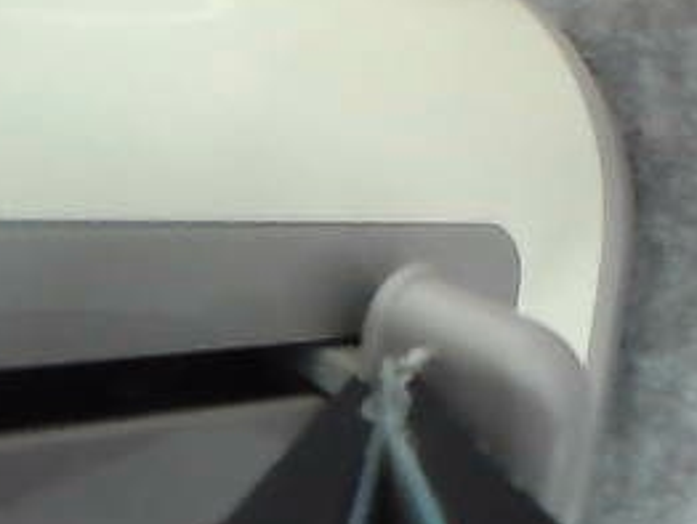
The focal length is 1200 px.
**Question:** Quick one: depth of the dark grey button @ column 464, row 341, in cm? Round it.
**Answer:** 14 cm

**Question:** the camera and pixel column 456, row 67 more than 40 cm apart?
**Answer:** no

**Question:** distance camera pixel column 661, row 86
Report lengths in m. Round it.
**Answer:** 0.19 m

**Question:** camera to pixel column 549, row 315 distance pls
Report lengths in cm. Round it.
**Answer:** 17 cm

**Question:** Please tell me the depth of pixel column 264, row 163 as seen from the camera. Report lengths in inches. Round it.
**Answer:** 5 in

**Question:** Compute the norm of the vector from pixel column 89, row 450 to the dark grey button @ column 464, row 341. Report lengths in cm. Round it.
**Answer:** 4 cm

